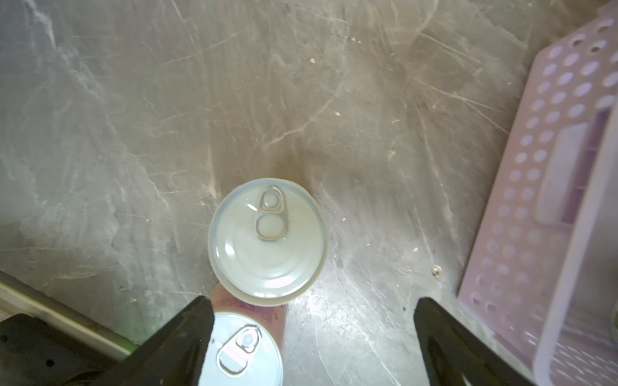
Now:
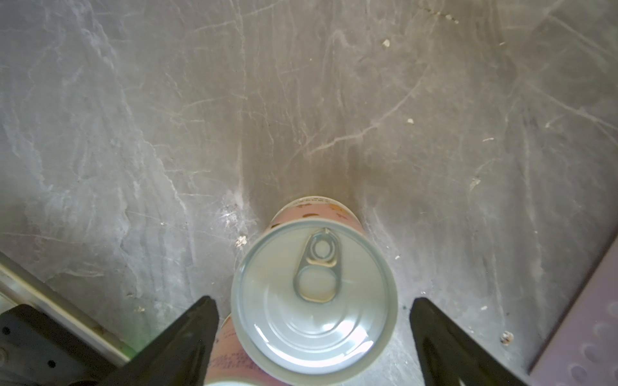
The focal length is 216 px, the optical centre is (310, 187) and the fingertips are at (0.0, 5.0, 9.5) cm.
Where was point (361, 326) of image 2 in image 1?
[307, 254]
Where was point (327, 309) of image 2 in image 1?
[280, 244]
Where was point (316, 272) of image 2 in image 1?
[269, 218]
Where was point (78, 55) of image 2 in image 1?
[67, 90]
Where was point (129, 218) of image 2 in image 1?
[118, 219]
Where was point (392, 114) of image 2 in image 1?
[324, 110]
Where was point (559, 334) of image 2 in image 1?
[471, 260]
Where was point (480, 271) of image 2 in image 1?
[407, 220]
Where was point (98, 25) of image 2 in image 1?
[84, 66]
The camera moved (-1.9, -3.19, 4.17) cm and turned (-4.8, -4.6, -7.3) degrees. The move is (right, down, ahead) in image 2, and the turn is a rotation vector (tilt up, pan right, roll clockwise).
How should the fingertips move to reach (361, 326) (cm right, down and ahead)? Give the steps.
Same point in image 1: (307, 254)
Lens distortion: small
With the camera's turn undone = (307, 254) rotated by (4.8, 4.6, 7.3) degrees = (317, 235)
Shift in y = 235 - 326 = -91 px
Pixels from centre = 235 - 187 = 48 px
Depth = (focal length · move down - pixels from centre · move ahead) / shift = (216 · (-3.19) - 48 · 4.17) / (-91) = (-689.04 - 200.16) / (-91) = -889.2 / (-91) = 9.8 cm
Right of the camera ≈ 2.3 cm
Down from the camera ≈ 5.9 cm
From the fingertips = (right, down, depth) - fingertips = (2.3, 5.9, 9.8) - (0.0, 5.0, 9.5) = (2.3, 0.9, 0.3) cm
Is that point where the fingertips would close? maybe
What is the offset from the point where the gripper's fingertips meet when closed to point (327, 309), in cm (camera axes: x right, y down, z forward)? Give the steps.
Same point in image 1: (280, 244)
Lens distortion: small
With the camera's turn undone = (280, 244) rotated by (4.8, 4.6, 7.3) degrees = (292, 222)
Shift in y = 222 - 309 = -87 px
Pixels from centre = 222 - 187 = 35 px
Depth = (focal length · move down - pixels from centre · move ahead) / shift = (216 · (-3.19) - 35 · 4.17) / (-87) = (-689.04 - 145.95) / (-87) = -834.99 / (-87) = 9.6 cm
Right of the camera ≈ 0.7 cm
Down from the camera ≈ 5.1 cm
From the fingertips = (right, down, depth) - fingertips = (0.7, 5.1, 9.6) - (0.0, 5.0, 9.5) = (0.7, 0.1, 0.1) cm
Is that point where the fingertips would close? yes
